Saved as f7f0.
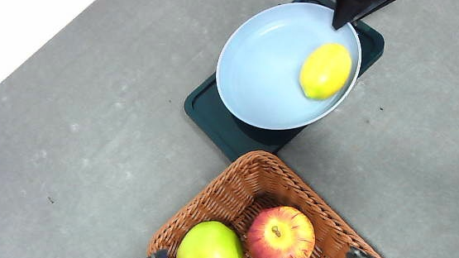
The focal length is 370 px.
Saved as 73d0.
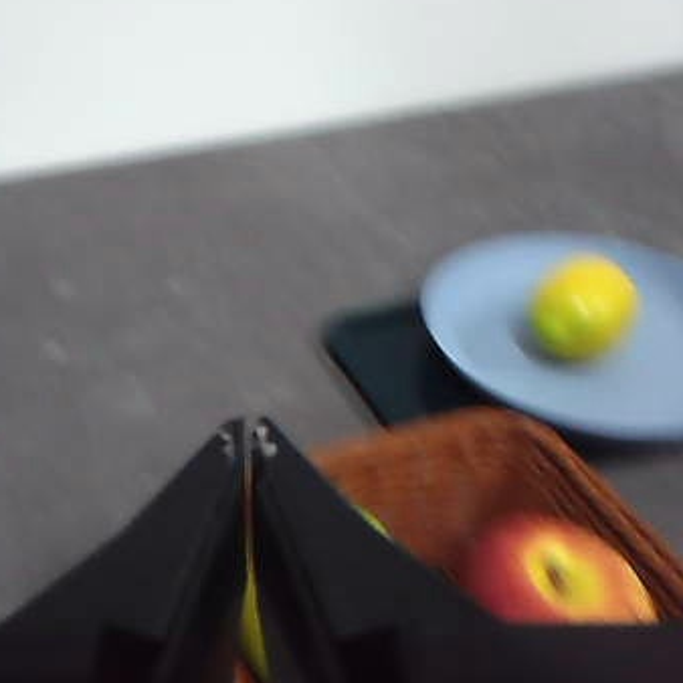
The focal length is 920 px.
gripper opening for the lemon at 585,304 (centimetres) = 6.5
